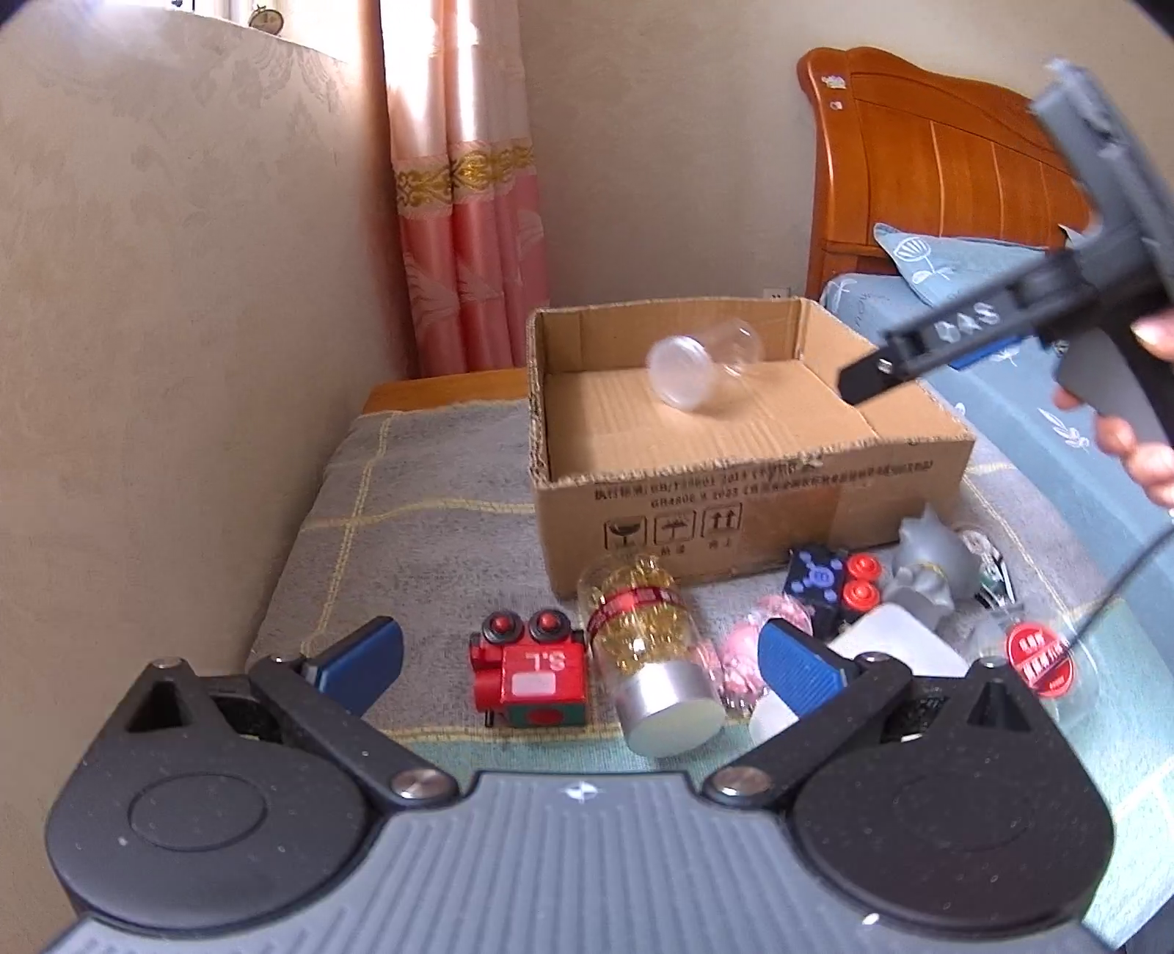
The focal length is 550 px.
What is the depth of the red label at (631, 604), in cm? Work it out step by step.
Actual size ≈ 3.9 cm
Edges: (588, 619), (673, 591)
Size in the image = √((673 − 588)² + (619 − 591)²) = 89 px
Depth = focal length × actual size / size in the image = 550 × 3.9 / 89 = 24.1 cm
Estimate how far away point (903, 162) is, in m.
1.019
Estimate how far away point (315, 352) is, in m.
0.417
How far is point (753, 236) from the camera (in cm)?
129.0
